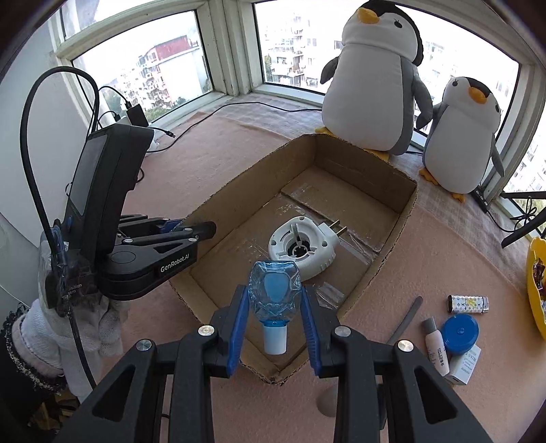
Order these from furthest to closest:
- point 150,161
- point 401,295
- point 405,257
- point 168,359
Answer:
point 150,161, point 405,257, point 401,295, point 168,359

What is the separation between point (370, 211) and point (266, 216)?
0.14m

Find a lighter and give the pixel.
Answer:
(468,304)

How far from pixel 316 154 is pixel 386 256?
0.643 feet

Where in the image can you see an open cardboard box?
(403,204)

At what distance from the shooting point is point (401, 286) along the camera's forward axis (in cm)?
20.5

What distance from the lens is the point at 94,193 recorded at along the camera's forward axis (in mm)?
76

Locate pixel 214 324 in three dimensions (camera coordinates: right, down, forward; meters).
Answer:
(-0.026, 0.038, 0.084)

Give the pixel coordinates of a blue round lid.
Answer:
(459, 330)

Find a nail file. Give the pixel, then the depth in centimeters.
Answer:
[406,320], 18.1 centimeters

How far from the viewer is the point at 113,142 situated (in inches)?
2.98

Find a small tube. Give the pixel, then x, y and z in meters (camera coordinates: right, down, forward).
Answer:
(435, 346), at (0.167, 0.113, 0.148)

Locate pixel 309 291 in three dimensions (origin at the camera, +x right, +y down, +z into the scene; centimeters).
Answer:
(1.9, 2.9, 10.9)

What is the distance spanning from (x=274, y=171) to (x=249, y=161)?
0.10m

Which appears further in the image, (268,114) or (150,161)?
(268,114)

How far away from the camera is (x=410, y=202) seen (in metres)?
0.20

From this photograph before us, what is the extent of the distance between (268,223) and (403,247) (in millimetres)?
175

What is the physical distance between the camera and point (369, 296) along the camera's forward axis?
0.20 meters

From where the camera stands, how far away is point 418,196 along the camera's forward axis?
0.898 feet

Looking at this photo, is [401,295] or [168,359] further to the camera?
[401,295]

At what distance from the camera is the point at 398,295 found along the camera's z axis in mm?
200

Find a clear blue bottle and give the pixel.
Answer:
(275, 290)

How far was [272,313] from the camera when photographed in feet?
0.35
